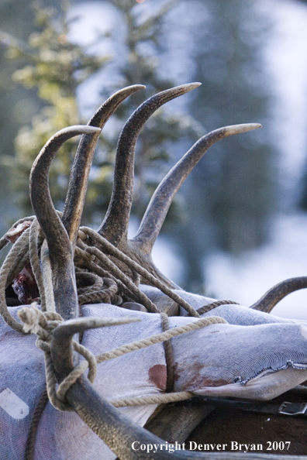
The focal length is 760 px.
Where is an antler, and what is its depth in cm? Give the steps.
Position in the image: (56, 224)
Endpoints: (51, 138), (63, 317)
Span in pixels = sqrt((63 - 51)**2 + (317 - 138)**2) = 179 px
Real span ~ 36.0 cm
Depth = focal length * real span / span in pixels = 760 * 36.0 / 179 = 152.8 cm
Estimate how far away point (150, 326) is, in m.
1.531
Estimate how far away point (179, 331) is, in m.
1.482
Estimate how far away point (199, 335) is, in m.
1.515
